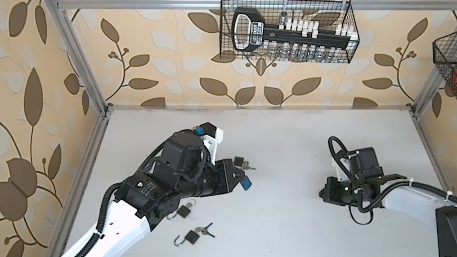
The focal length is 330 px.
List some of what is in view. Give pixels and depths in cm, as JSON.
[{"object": "black padlock front keys", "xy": [192, 236], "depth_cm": 91.5}, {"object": "back wire basket", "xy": [259, 23], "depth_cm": 84.0}, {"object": "black socket set holder", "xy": [250, 30], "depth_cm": 85.8}]
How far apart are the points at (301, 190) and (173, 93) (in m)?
0.58
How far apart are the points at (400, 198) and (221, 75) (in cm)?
72.7
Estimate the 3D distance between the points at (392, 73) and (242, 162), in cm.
60.0
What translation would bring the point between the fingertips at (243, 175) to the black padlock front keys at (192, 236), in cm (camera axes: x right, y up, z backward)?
-13.9, -18.9, -18.0
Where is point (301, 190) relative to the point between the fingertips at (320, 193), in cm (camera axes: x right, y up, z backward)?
-5.1, 0.5, -2.8
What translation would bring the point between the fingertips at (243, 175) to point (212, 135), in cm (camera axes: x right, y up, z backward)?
-6.3, 8.8, 5.5
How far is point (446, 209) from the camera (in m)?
0.50
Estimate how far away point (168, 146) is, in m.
0.55
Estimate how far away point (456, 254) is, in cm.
47.9
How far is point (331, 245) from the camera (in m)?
0.90
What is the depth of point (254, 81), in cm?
117.9
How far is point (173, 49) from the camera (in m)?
1.07
